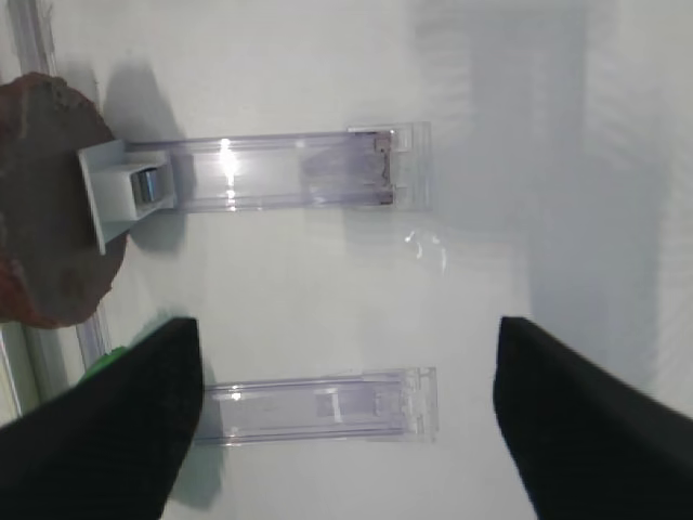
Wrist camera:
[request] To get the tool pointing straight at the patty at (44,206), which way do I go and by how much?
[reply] Left: 0.101 m, then up: 0.014 m
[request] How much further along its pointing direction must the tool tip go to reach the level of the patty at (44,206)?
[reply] 0.066 m
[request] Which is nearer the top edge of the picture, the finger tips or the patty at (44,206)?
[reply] The patty at (44,206)
